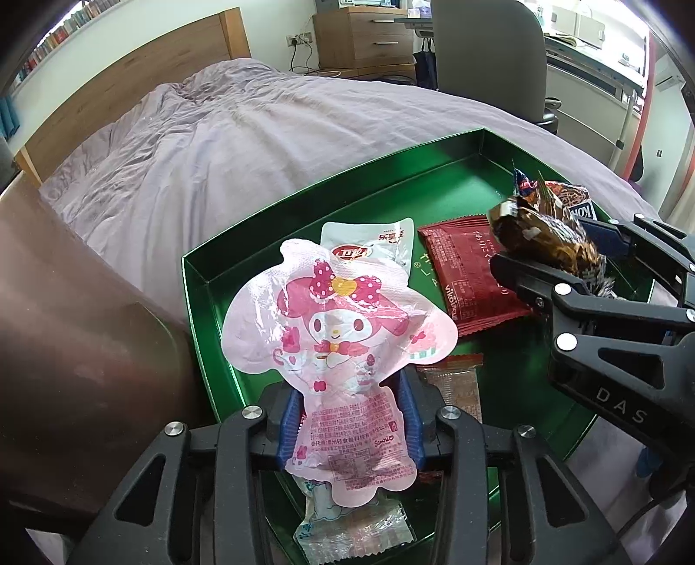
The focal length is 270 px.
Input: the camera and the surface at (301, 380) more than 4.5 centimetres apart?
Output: yes
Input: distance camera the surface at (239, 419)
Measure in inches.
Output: About 2.8 inches from the camera.
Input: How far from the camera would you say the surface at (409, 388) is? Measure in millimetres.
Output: About 86 millimetres.
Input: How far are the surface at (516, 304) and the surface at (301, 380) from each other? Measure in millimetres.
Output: Close to 123 millimetres.
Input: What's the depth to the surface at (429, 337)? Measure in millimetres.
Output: I'd say 99 millimetres.
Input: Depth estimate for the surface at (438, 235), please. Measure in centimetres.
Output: Its depth is about 16.7 centimetres.
